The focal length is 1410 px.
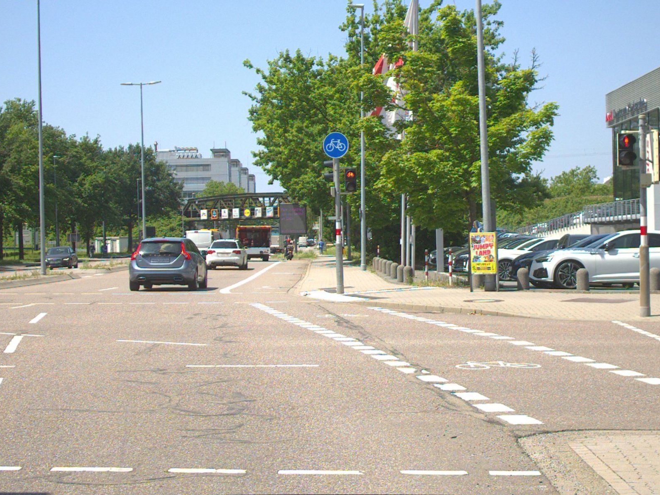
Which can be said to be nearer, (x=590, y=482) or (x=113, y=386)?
(x=590, y=482)

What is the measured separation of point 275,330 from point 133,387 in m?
7.60

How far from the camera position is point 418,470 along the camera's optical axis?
28.6 ft

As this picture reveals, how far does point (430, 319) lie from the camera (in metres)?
22.6

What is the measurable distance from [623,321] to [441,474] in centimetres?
1447

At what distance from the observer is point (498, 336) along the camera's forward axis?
61.2ft

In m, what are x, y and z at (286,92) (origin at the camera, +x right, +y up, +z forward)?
(-2.00, 7.14, 65.33)

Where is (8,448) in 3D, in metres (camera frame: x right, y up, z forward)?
(-2.17, -1.35, 9.55)

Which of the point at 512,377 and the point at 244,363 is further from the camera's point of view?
the point at 244,363

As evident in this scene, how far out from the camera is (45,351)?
667 inches

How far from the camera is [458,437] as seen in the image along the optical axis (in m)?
10.1

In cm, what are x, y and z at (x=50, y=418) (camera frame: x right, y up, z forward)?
(-218, -133, 1103)

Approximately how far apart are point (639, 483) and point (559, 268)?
24401 mm

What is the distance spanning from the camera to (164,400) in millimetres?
12203

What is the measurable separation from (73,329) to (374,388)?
9.00m

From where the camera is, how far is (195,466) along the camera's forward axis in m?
8.81

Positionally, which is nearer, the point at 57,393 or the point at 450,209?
the point at 57,393

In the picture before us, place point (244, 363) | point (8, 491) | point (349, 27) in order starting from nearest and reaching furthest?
point (8, 491)
point (244, 363)
point (349, 27)

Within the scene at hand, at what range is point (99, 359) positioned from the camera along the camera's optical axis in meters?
15.9

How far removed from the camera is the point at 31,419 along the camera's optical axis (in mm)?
11028

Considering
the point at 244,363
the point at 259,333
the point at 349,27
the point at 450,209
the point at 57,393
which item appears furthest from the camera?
the point at 349,27

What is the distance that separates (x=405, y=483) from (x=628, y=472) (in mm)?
1415

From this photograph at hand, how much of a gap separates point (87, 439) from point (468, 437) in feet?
8.86
